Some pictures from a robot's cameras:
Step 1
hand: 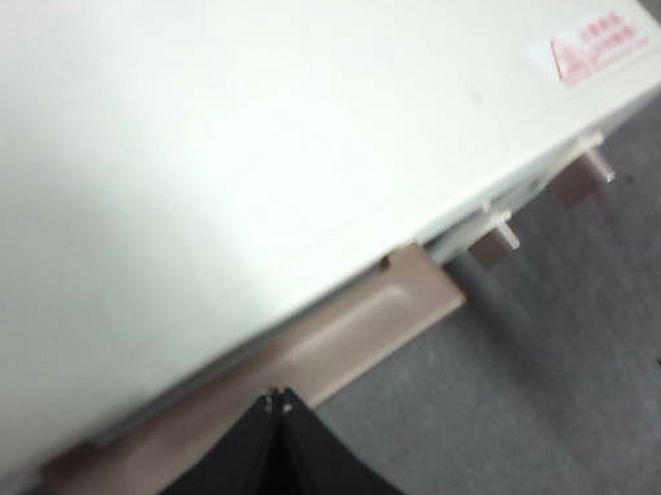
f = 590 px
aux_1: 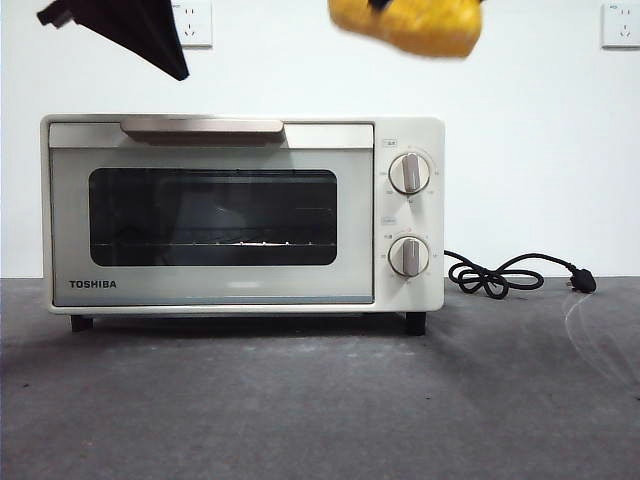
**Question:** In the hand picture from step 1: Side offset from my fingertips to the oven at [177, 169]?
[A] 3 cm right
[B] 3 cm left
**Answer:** B

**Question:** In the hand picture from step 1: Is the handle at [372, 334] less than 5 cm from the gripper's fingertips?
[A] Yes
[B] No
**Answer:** B

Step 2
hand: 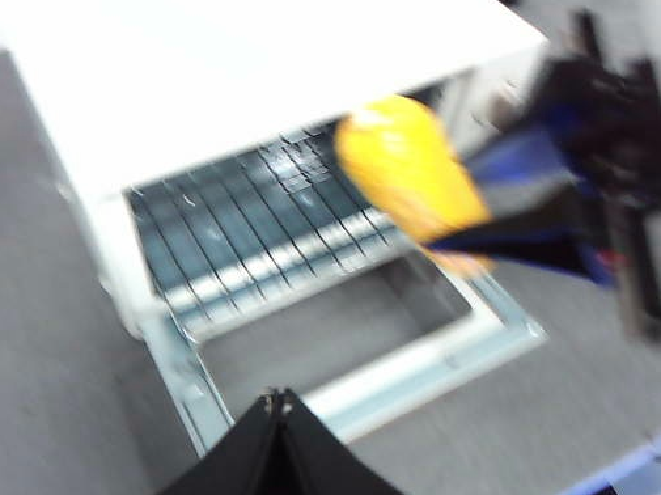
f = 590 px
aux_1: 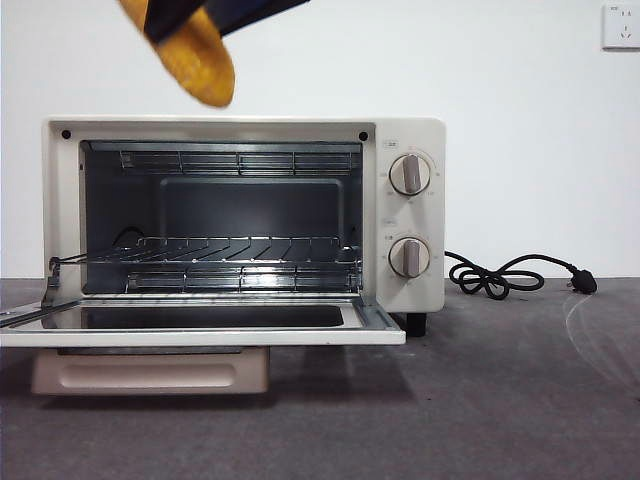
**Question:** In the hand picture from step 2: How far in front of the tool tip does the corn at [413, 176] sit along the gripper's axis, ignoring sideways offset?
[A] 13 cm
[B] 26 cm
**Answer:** B

